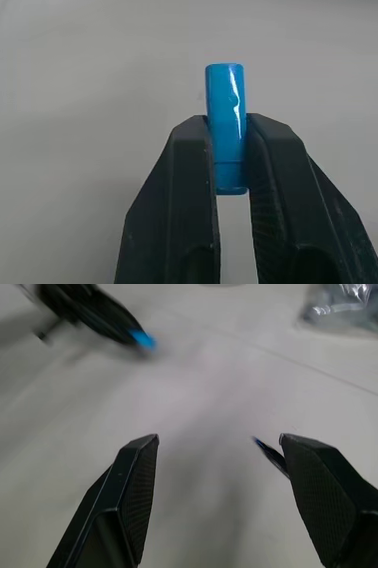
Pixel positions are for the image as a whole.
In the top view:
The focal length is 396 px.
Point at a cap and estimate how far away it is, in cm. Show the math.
Location: (224, 118)
Opposite edges: (224, 63), (230, 194)
Apparent size = sqrt((230 - 224)**2 + (194 - 63)**2) = 131 px
Actual size ~ 3.1 cm
Distance = focal length * actual size / apparent size = 396 * 3.1 / 131 = 9.4 cm
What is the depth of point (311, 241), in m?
0.059
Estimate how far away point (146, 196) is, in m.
0.069
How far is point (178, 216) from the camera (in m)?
0.063
